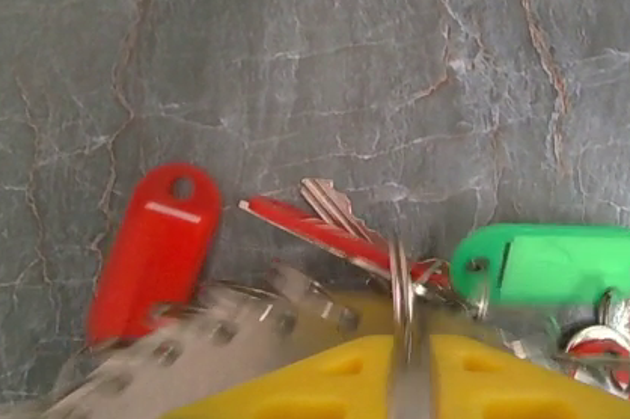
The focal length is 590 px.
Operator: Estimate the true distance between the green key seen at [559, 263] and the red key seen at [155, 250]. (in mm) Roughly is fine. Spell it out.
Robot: Ninety-one millimetres.
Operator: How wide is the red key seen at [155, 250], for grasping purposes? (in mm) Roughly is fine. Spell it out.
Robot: Twenty-one millimetres.
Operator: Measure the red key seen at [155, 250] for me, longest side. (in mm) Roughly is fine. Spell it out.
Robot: Forty-two millimetres.
